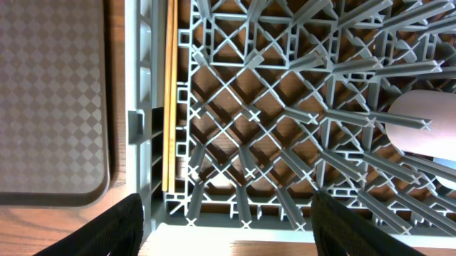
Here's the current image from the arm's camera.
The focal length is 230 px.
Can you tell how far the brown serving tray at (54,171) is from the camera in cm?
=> The camera is 30.4 centimetres from the brown serving tray at (54,171).
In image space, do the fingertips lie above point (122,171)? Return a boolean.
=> False.
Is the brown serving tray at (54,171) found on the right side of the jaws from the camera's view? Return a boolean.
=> False
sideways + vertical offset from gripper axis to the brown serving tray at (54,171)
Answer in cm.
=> To line the gripper up with the brown serving tray at (54,171) in its own frame, it should move 22.9 centimetres to the left and 11.0 centimetres down.
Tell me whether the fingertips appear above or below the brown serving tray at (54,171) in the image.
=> In the image, the fingertips are below the brown serving tray at (54,171).
